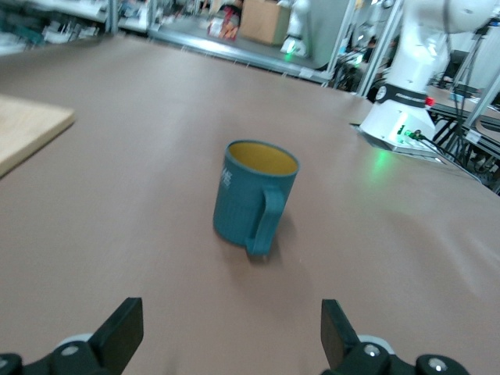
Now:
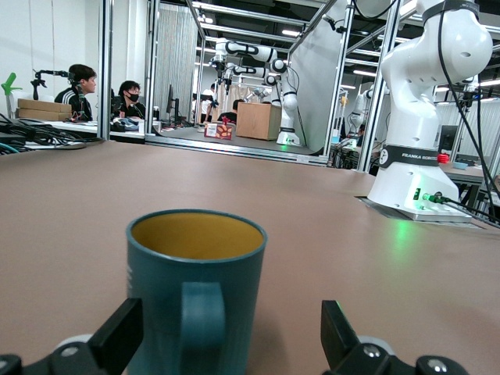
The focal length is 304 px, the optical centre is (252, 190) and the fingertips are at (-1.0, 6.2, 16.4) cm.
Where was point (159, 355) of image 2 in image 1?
[242, 219]
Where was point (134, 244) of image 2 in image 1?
[231, 160]
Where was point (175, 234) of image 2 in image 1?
[254, 156]
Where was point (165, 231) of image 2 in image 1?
[248, 154]
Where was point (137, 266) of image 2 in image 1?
[235, 172]
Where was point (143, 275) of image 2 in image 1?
[238, 178]
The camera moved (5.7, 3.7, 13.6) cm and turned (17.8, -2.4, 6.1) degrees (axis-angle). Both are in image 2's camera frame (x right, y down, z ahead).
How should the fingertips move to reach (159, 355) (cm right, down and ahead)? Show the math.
Match in image 1: (242, 219)
Lens distortion: small
Corrected for the turn = (242, 219) rotated by (-17.8, 2.4, -6.1) degrees = (263, 321)
Parallax in x = 263 - 159 = 104 px
Pixels from centre = 263 - 252 = 11 px
Depth = (focal length * move right - pixels from centre * move ahead) / parallax = (304 * 5.7 - 11 * 13.6) / 104 = (1732.8 - 149.6) / 104 = 1583.2 / 104 = 15.2 cm
Right of the camera: about -4.7 cm
Down from the camera: about 8.4 cm
From the fingertips = (right, down, depth) - fingertips = (-4.7, 8.4, 15.2) - (-1.0, 6.2, 16.4) = (-3.7, 2.2, -1.2) cm
Between the fingers? no
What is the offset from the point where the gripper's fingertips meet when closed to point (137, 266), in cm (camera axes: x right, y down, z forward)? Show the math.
Match in image 1: (235, 172)
Lens distortion: small
Corrected for the turn = (235, 172) rotated by (-17.8, 2.4, -6.1) degrees = (251, 269)
Parallax in x = 251 - 137 = 114 px
Pixels from centre = 251 - 252 = -1 px
Depth = (focal length * move right - pixels from centre * move ahead) / parallax = (304 * 5.7 - (-1) * 13.6) / 114 = (1732.8 - (-13.6)) / 114 = 1746.4 / 114 = 15.3 cm
Right of the camera = (x - centre x) * depth / focal length = (137 - 252) * 15.3 / 304 = -5.8 cm
Down from the camera = (y - centre y) * depth / focal length = (266 - 190) * 15.3 / 304 = 3.8 cm
From the fingertips = (right, down, depth) - fingertips = (-5.8, 3.8, 15.3) - (-1.0, 6.2, 16.4) = (-4.8, -2.4, -1.1) cm
Between the fingers? no
